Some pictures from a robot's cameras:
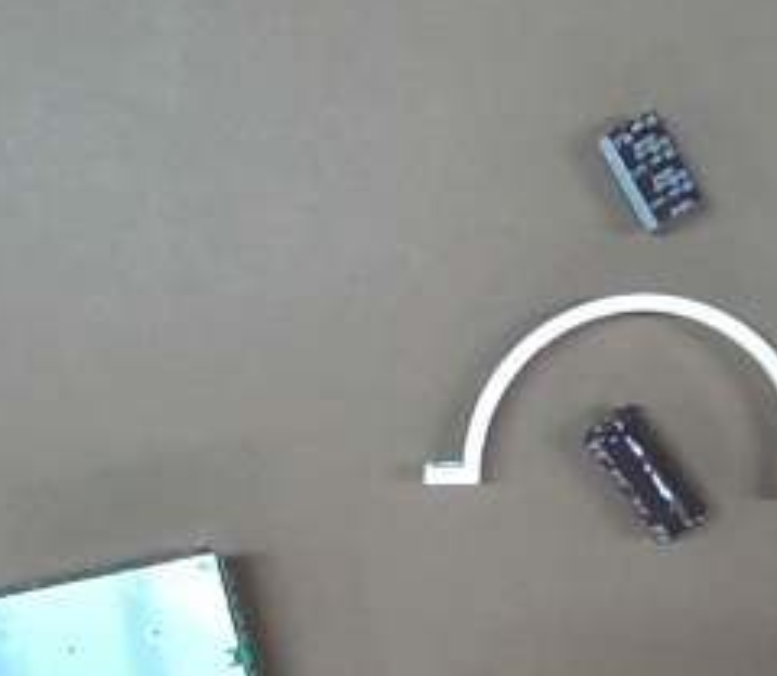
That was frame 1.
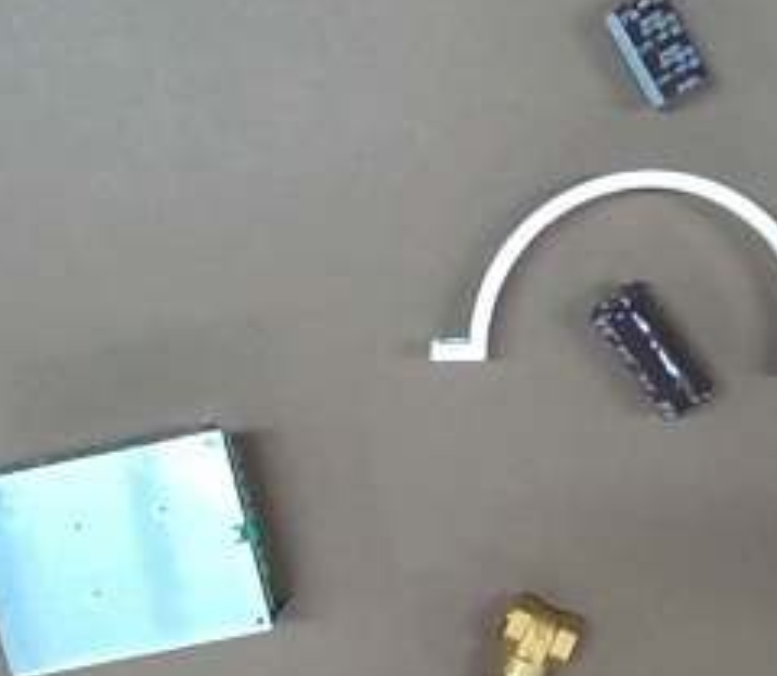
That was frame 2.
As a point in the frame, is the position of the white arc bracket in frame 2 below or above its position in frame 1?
above
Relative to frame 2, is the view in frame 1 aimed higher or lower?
higher
